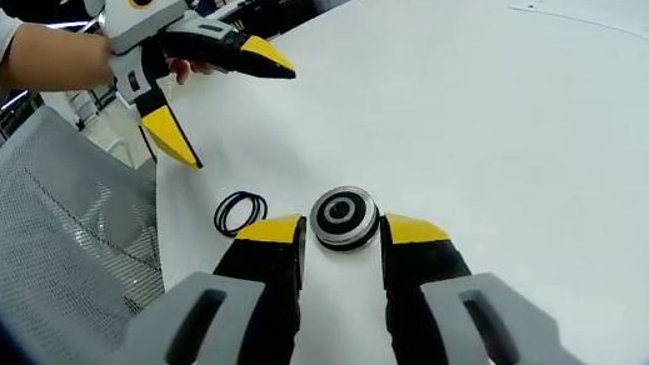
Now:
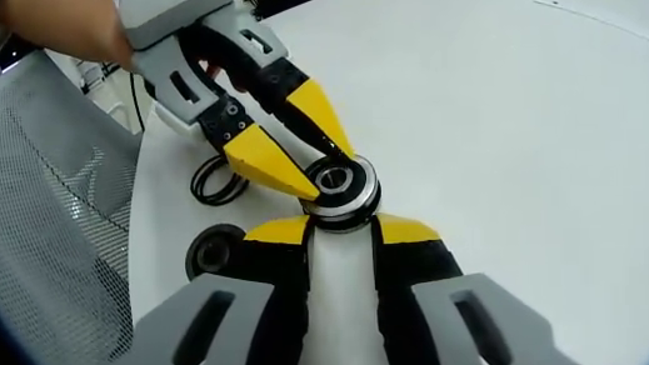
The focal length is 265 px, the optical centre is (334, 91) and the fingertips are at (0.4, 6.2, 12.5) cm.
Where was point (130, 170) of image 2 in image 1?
[148, 209]
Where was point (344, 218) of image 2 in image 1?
[350, 242]
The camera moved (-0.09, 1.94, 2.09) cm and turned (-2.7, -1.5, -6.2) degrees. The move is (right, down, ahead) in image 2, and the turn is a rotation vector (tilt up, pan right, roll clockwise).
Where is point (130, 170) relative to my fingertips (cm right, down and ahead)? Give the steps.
Same point in image 1: (148, 209)
Lens distortion: too large to triangulate
Depth ≈ 21.9 cm
Right of the camera ≈ -22.5 cm
Down from the camera ≈ 8.7 cm
Offset = (right, down, depth) − fingertips = (-22.5, 8.7, 21.9) − (0.4, 6.2, 12.5) = (-22.9, 2.5, 9.4) cm
Between the fingers? no
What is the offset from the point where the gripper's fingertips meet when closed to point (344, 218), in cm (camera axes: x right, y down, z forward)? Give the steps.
Same point in image 1: (350, 242)
Lens distortion: too large to triangulate
Depth ≈ 11.6 cm
Right of the camera ≈ 0.5 cm
Down from the camera ≈ 6.0 cm
Offset = (right, down, depth) − fingertips = (0.5, 6.0, 11.6) − (0.4, 6.2, 12.5) = (0.1, -0.2, -0.9) cm
Between the fingers? yes
